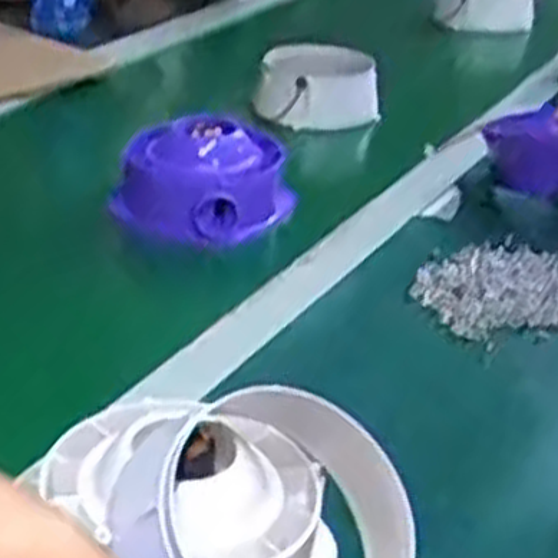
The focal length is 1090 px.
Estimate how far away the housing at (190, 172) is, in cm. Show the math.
Edges: (109, 198), (297, 198)
Real span ≈ 15.5 cm
Span in pixels = 297 - 109 = 188 px
Depth = focal length * real span / span in pixels = 1090 * 15.5 / 188 = 89.9 cm
